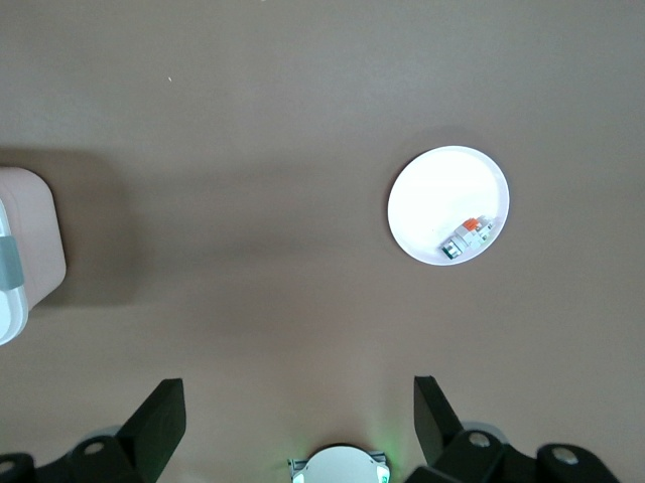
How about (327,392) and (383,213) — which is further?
(327,392)

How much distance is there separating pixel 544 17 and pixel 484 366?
1.830 ft

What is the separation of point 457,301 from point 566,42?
0.412 m

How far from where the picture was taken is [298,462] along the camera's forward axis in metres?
0.756

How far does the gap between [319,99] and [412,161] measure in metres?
0.161

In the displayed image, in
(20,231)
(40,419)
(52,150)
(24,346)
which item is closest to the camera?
(20,231)

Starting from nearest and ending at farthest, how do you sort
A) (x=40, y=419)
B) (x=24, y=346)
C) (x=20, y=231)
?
(x=20, y=231) < (x=24, y=346) < (x=40, y=419)

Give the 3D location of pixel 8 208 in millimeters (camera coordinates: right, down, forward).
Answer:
(-386, -42, 471)

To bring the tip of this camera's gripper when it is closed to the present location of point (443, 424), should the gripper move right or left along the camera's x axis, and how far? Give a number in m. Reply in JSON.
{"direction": "right", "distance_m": 0.046}

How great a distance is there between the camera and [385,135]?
57.1cm

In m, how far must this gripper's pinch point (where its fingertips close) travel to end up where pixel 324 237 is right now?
0.458

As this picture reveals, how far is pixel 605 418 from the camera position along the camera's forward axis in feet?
2.423

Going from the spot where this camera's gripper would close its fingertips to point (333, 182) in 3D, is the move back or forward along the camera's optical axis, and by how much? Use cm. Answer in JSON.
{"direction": "forward", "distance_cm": 42.7}

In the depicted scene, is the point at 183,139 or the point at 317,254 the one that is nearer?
the point at 183,139

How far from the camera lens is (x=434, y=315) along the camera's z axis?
663mm

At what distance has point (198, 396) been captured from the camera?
0.705m

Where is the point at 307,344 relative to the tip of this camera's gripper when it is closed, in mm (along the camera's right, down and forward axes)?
(-19, 116, 511)

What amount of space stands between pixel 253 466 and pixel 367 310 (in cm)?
40.1

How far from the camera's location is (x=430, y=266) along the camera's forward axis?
0.635 meters

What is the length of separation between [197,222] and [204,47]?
9.86 inches

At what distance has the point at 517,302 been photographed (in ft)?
2.162

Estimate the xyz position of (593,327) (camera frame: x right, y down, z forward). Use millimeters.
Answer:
(470, 149, 677)

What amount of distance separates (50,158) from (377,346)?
0.593m

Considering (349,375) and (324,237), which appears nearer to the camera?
(324,237)

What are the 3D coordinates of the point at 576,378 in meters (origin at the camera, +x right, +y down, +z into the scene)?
(0.463, 0.250, 0.709)

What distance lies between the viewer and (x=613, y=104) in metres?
0.563

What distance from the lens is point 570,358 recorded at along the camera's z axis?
2.284 ft
